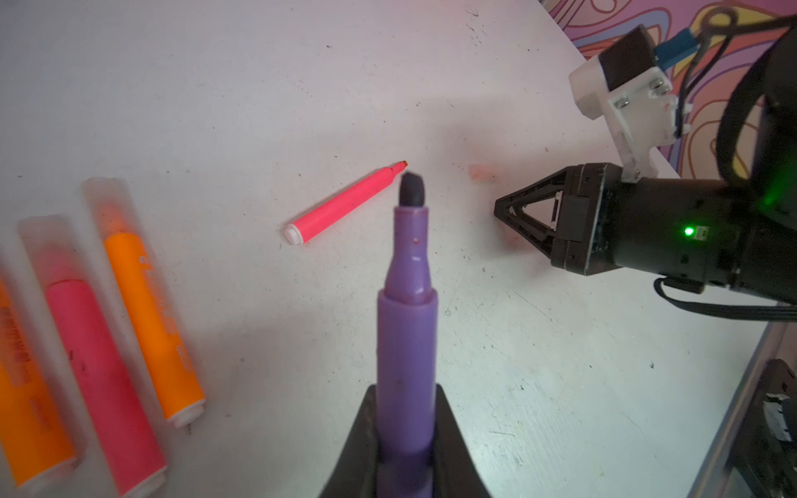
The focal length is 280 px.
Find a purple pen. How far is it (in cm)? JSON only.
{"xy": [408, 296], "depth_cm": 6.0}
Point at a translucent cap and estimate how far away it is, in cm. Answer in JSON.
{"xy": [106, 194], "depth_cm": 16.2}
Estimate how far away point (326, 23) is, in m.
0.305
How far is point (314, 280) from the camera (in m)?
0.186
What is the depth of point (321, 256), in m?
0.195
